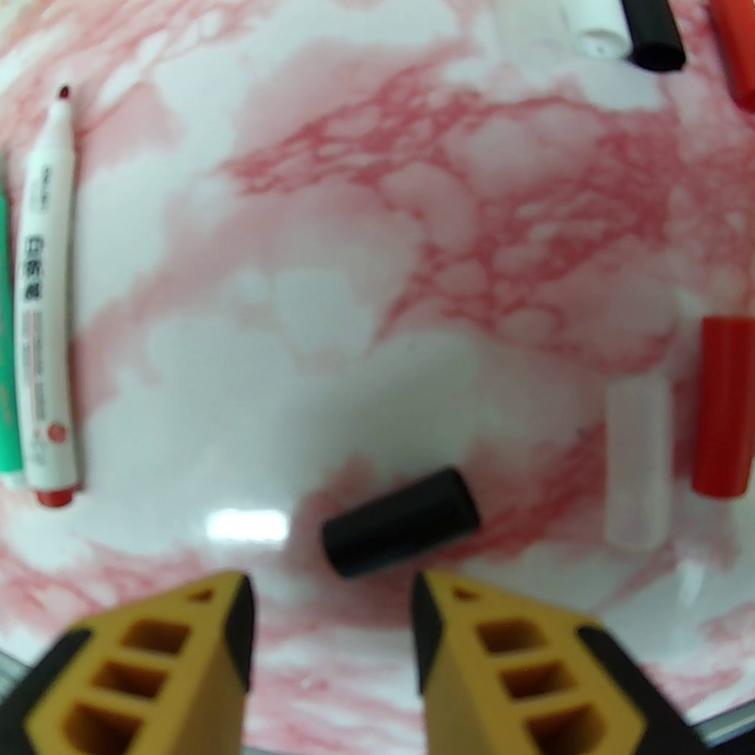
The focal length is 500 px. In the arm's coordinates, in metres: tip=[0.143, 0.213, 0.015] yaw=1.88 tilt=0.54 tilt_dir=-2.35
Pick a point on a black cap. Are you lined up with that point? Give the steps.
Black cap: at (399, 523)
Spot straight below the gripper: (354, 585)
Error right in the picture: about 0.010 m
Error up in the picture: about 0.016 m
Picture right, in the arm's axes = (cos(yaw), sin(yaw)) = (cos(1.88), sin(1.88)) = (-0.304, 0.953)
Picture up, in the arm's axes = (-sin(yaw), cos(yaw)) = (-0.953, -0.304)
Move = error right * picture right + error up * picture up = 0.010 * (-0.304, 0.953) + 0.016 * (-0.953, -0.304) = (-0.018, 0.005) m
Goal = tip + move = (0.143, 0.213) + (-0.018, 0.005) = (0.125, 0.218) m
Length of the move = sqrt((-0.018)^2 + 0.005^2) = 0.019 m
Lined up (within 0.02 m)? 0.019 < 0.02, so yes
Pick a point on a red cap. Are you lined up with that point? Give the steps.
Red cap: at (730, 407)
Spot straight below the gripper: (354, 585)
Error right in the picture: about 0.079 m
Error up in the picture: about 0.038 m
Picture right, in the arm's axes = (cos(yaw), sin(yaw)) = (cos(1.88), sin(1.88)) = (-0.304, 0.953)
Picture up, in the arm's axes = (-sin(yaw), cos(yaw)) = (-0.953, -0.304)
Move = error right * picture right + error up * picture up = 0.079 * (-0.304, 0.953) + 0.038 * (-0.953, -0.304) = (-0.060, 0.064) m
Goal = tip + move = (0.143, 0.213) + (-0.060, 0.064) = (0.083, 0.277) m
Length of the move = sqrt((-0.060)^2 + 0.064^2) = 0.088 m
Lined up (within 0.02 m)? 0.088 >= 0.02, so no
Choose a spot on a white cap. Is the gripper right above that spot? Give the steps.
White cap: at (638, 461)
Spot straight below the gripper: (354, 585)
Error right in the picture: about 0.063 m
Error up in the picture: about 0.025 m
Picture right, in the arm's axes = (cos(yaw), sin(yaw)) = (cos(1.88), sin(1.88)) = (-0.304, 0.953)
Picture up, in the arm's axes = (-sin(yaw), cos(yaw)) = (-0.953, -0.304)
Move = error right * picture right + error up * picture up = 0.063 * (-0.304, 0.953) + 0.025 * (-0.953, -0.304) = (-0.043, 0.052) m
Goal = tip + move = (0.143, 0.213) + (-0.043, 0.052) = (0.100, 0.265) m
Length of the move = sqrt((-0.043)^2 + 0.052^2) = 0.067 m
Lined up (within 0.02 m)? 0.067 >= 0.02, so no
